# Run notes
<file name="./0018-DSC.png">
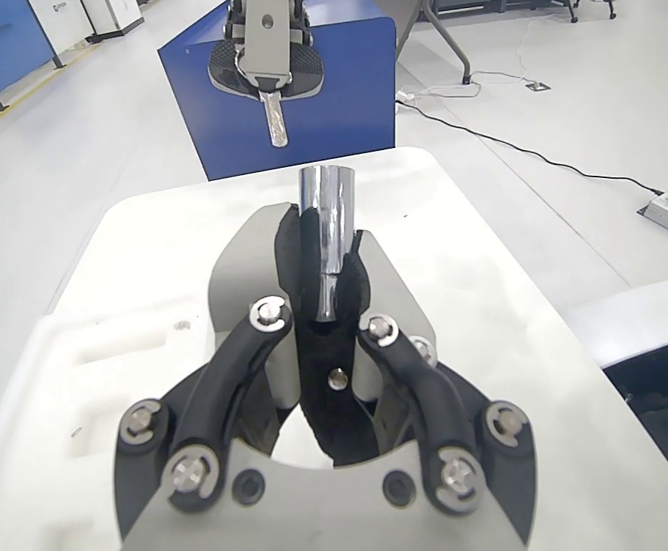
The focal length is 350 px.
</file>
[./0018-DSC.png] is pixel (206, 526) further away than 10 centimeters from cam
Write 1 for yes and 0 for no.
0
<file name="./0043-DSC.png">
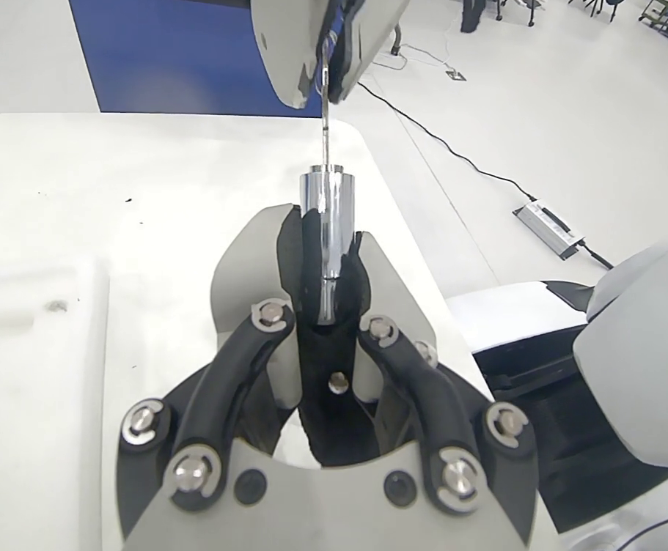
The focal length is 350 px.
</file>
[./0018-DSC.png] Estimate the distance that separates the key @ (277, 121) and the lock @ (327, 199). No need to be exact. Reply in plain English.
The Euclidean distance from the key @ (277, 121) to the lock @ (327, 199) measures 7 centimeters.
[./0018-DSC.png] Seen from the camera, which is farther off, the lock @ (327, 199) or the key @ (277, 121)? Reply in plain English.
Looking at the lock @ (327, 199) and the key @ (277, 121), the one further back is the key.
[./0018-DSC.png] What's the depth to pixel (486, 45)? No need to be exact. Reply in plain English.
The range from the camera to pixel (486, 45) is 284 centimeters.
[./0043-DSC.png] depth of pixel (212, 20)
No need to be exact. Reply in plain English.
Pixel (212, 20) is at a depth of 48 centimeters.
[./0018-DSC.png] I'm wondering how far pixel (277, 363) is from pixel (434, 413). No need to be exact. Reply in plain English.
The Euclidean distance from pixel (434, 413) to pixel (277, 363) measures 4 centimeters.
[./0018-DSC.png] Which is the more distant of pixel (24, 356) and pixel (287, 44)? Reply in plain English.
Of pixel (24, 356) and pixel (287, 44), the camera is farther from pixel (24, 356).
